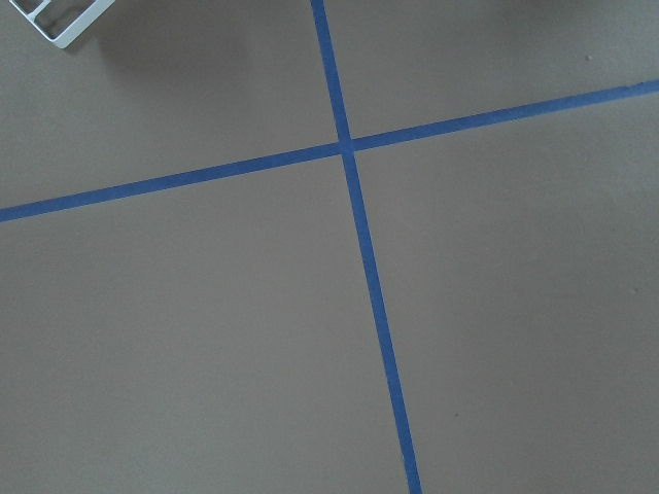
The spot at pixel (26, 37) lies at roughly 37.5cm from the camera.
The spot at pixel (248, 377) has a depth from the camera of 38.2cm.
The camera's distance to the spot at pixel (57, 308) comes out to 37.8cm.
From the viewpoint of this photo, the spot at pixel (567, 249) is 38.5cm away.
